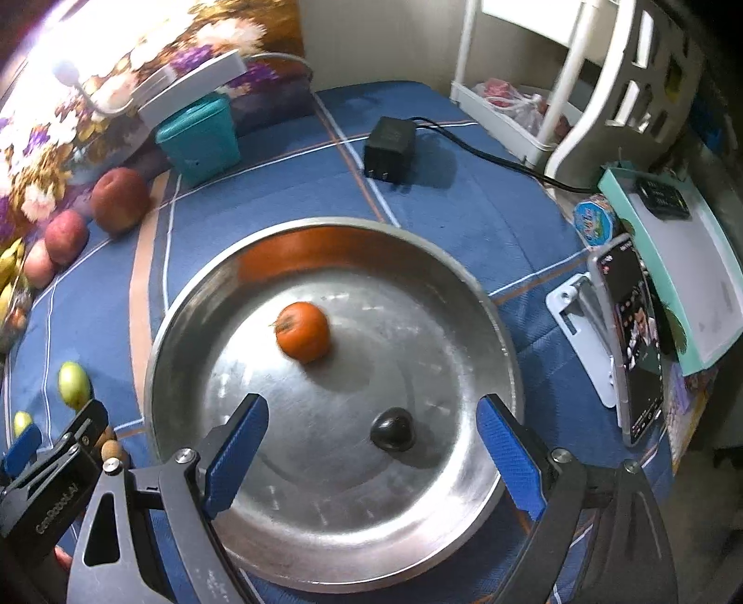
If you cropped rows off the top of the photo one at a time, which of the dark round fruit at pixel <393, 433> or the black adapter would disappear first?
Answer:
the black adapter
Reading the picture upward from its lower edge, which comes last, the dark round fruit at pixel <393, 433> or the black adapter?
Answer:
the black adapter
